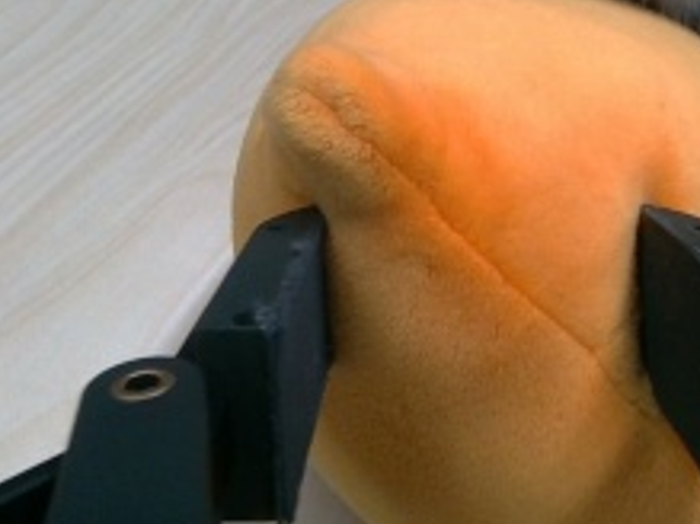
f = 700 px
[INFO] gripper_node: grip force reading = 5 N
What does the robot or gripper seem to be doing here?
It seems to be grasping a soft, rounded object to pick it up or move it.

how far is it the plush near (513, 151) to the spot at pixel (27, 301)
approx. 15.6 centimeters

Check whether the distance from the camera to the spot at pixel (177, 301) exceeds 8.5 centimeters. Answer yes or no.
yes

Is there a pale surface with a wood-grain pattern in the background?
Yes, a pale surface with a wood-grain pattern is visible.

ok so the spot at pixel (174, 289) and the plush near (513, 151), which one is further away from the camera in this shot
the spot at pixel (174, 289)

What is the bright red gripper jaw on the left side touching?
The jaw on the left is black, not red, and it is against a rounded orange-tan object.

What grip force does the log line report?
The log line reports a grip force of 5 N.

how far between the spot at pixel (177, 301) and the spot at pixel (506, 135)
approx. 13.2 centimeters

